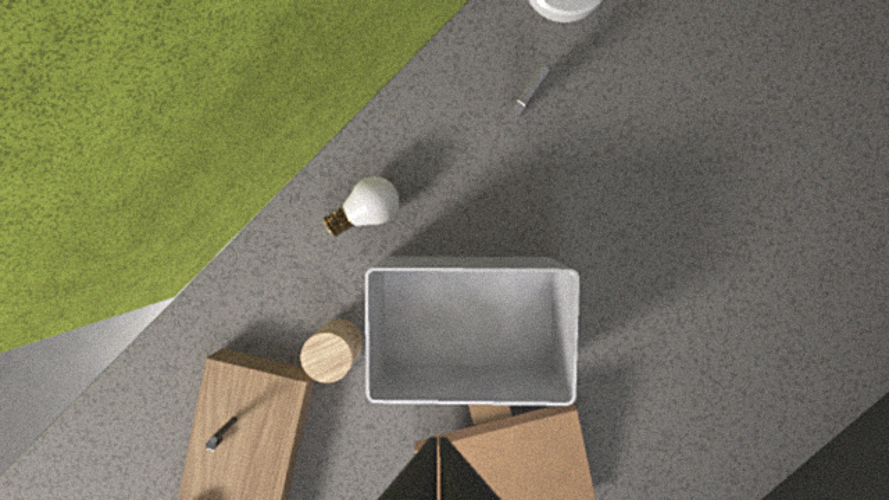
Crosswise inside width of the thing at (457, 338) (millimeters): 120
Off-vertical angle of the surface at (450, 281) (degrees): 90
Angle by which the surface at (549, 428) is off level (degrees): 14
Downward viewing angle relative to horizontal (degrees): 85
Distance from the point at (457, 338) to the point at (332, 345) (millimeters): 138
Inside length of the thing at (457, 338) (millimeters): 186
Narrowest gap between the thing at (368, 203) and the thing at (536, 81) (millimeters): 144
